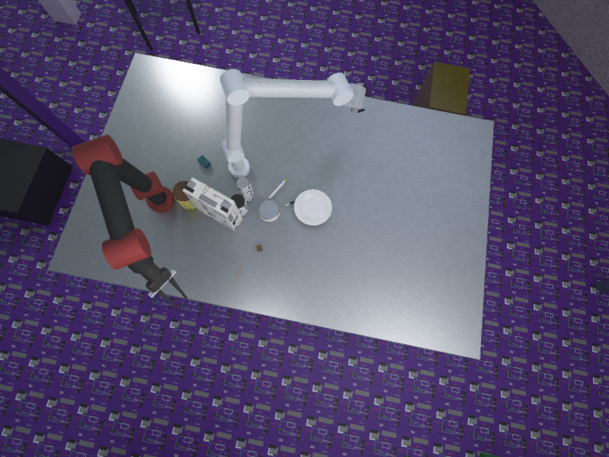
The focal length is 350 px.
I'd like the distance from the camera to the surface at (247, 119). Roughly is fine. 155 cm
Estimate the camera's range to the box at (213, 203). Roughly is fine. 121 cm
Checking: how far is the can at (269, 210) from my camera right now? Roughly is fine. 140 cm
